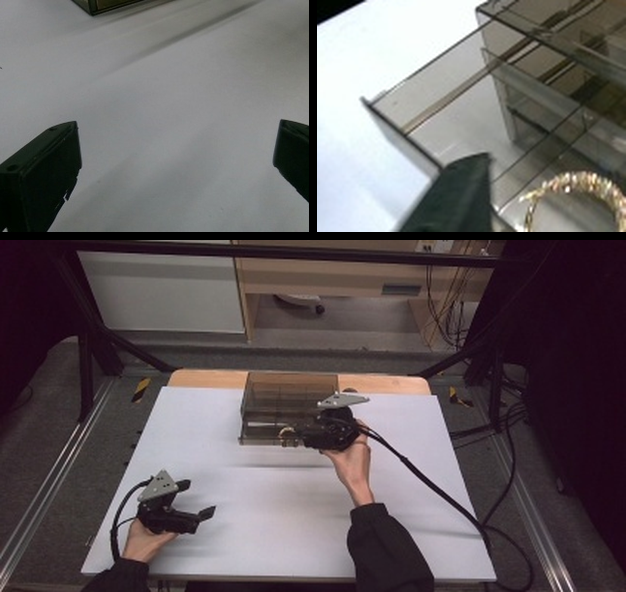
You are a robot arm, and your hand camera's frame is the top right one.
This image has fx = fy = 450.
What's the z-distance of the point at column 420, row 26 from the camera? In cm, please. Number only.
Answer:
45.0
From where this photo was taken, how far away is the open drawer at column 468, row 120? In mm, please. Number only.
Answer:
263
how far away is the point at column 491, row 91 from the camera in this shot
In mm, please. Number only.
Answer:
262
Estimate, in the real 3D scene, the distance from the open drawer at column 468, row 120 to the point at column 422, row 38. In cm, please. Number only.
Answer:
19.1
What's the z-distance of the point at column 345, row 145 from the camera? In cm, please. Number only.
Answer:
35.4
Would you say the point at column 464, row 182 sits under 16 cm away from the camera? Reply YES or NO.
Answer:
YES
